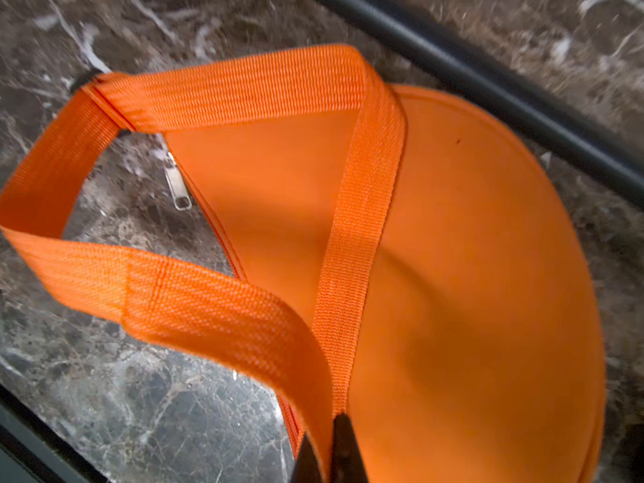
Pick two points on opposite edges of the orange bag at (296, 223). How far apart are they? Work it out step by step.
True span ~ 29.7 cm
Edges: (94, 80), (600, 439)
Span in pixels = sqrt((600 - 94)**2 + (439 - 80)**2) = 620 px
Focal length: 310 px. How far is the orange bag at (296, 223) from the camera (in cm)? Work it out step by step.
Distance = focal length * true span / span in pixels = 310 * 29.7 / 620 = 14.8 cm
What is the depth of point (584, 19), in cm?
18.0
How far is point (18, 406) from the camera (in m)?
0.189
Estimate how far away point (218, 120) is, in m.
0.165
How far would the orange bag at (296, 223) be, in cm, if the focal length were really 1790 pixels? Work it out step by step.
Distance = focal length * true span / span in pixels = 1790 * 29.7 / 620 = 85.7 cm
